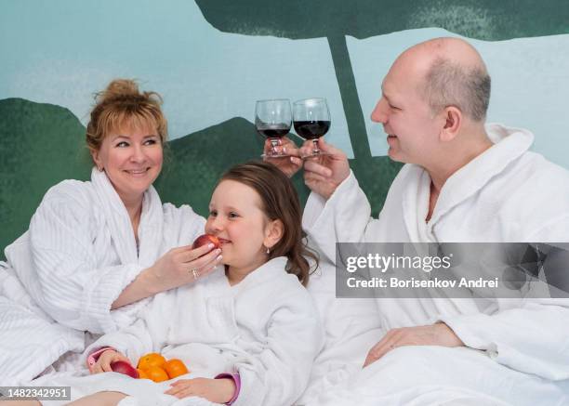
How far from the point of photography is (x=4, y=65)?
11.7ft

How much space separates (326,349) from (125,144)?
1087 mm

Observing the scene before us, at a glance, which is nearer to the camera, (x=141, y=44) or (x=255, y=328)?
(x=255, y=328)

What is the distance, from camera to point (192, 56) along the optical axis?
3.37 metres

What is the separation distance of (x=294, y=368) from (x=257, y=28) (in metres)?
1.56

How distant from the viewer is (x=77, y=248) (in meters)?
2.78

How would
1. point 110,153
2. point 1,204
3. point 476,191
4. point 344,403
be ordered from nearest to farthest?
point 344,403, point 476,191, point 110,153, point 1,204

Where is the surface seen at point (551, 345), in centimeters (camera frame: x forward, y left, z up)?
(215, -75, -40)

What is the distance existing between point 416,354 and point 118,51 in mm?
2042

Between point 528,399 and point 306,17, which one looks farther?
point 306,17

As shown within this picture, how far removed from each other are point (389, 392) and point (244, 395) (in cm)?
48

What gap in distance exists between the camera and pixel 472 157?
2545mm

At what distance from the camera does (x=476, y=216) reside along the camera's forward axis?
2.47 metres

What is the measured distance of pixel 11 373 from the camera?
2.55 metres

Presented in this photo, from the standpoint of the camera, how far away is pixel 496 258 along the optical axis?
2455 mm

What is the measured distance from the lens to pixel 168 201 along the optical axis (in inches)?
133

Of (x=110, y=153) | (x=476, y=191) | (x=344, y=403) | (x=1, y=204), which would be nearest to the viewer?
(x=344, y=403)

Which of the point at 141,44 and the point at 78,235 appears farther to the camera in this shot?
the point at 141,44

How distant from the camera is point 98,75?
136 inches

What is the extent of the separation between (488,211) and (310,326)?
2.25 ft

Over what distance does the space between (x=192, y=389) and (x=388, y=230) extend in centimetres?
98

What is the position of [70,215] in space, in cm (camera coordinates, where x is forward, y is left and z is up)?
(283, 79, -4)

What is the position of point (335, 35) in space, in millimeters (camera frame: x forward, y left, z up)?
(3219, -213, 704)
